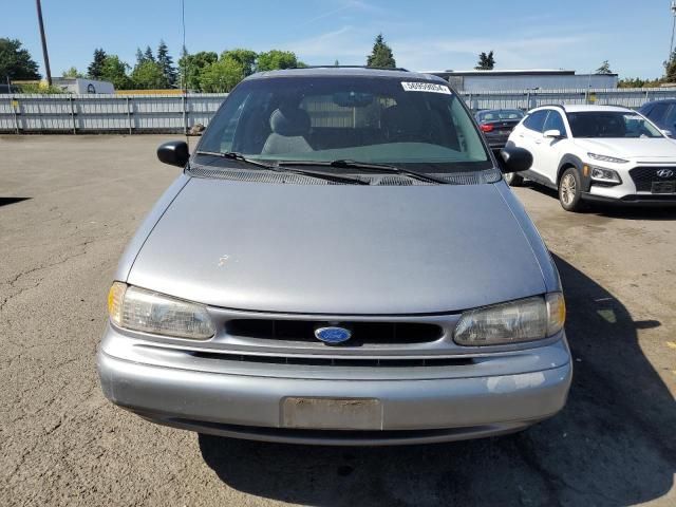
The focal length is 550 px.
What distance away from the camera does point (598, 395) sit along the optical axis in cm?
314

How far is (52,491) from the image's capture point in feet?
7.66

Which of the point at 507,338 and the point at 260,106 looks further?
the point at 260,106

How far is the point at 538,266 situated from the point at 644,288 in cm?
331

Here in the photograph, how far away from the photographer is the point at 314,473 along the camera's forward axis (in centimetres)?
249

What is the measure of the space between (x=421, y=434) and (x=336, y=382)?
1.36 ft

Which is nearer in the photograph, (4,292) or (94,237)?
(4,292)

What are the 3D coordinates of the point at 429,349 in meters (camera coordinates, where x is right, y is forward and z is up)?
(0.34, 2.06, -0.36)

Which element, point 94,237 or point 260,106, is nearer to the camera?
point 260,106

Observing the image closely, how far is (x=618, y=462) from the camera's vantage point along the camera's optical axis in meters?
2.58

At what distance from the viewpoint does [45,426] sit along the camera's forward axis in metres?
2.79

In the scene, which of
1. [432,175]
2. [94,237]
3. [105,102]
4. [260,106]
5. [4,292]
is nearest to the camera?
[432,175]

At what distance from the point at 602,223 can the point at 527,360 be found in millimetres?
6358

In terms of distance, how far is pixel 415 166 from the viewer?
3.06 meters

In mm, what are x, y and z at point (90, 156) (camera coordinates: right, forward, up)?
(-7373, 16266, 2877)

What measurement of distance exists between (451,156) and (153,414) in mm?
2128

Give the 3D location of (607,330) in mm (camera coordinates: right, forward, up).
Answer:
(1993, 4035, -566)

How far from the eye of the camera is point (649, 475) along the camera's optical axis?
2477 mm

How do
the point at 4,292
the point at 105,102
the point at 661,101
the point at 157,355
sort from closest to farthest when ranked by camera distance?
the point at 157,355
the point at 4,292
the point at 661,101
the point at 105,102

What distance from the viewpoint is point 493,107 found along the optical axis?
2500 cm

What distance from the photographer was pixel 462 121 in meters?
3.50

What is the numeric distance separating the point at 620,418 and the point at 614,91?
24.9 meters

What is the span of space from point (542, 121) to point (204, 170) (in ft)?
27.7
